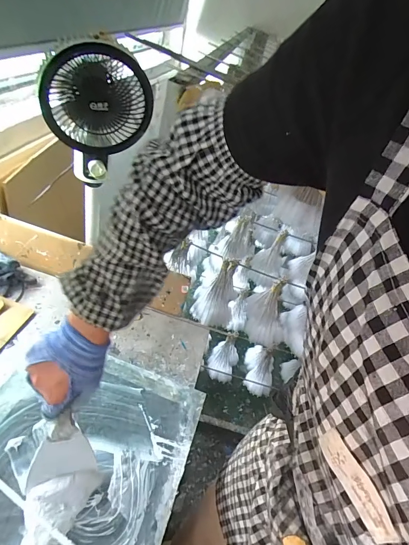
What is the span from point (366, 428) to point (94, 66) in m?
0.717

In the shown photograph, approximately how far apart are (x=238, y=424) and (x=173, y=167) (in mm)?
1206

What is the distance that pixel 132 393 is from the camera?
59.5 cm

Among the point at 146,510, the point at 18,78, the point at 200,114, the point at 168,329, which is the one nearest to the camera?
the point at 200,114

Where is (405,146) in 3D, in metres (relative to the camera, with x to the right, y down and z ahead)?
(0.109, -0.068, 0.177)

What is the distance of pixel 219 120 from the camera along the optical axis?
30.3 centimetres

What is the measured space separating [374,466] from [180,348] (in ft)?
1.736

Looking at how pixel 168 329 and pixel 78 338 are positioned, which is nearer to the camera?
pixel 78 338

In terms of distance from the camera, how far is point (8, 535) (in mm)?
415

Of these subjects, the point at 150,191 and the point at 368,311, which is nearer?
the point at 368,311

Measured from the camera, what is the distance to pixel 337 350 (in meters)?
0.210

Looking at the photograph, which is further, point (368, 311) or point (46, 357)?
point (46, 357)

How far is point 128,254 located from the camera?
1.216 ft

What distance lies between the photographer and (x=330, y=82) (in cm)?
20.6

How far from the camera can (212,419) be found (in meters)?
1.227

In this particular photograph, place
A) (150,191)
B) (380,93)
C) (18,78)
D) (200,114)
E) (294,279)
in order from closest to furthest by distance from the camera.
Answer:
(380,93) → (200,114) → (150,191) → (18,78) → (294,279)

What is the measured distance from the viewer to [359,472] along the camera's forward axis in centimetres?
20.8

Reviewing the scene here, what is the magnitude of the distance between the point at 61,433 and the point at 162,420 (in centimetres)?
18.6

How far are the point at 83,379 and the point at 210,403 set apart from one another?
41.15 inches

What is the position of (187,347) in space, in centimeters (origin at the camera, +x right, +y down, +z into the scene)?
(-3.7, 16.2, 70.6)

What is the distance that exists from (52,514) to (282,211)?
24.01 inches

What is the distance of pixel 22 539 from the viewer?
414mm

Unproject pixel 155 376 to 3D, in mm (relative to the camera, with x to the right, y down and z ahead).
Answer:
(-95, 201, 633)
